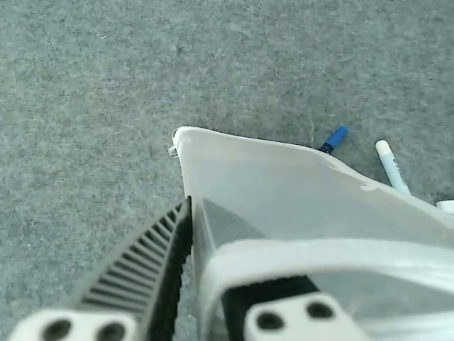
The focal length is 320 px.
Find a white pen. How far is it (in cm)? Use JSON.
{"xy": [390, 163], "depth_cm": 29.2}
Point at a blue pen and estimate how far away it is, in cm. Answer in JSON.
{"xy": [336, 138], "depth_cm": 29.5}
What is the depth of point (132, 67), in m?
0.309
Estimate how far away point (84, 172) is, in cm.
28.6
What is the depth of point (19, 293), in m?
0.264
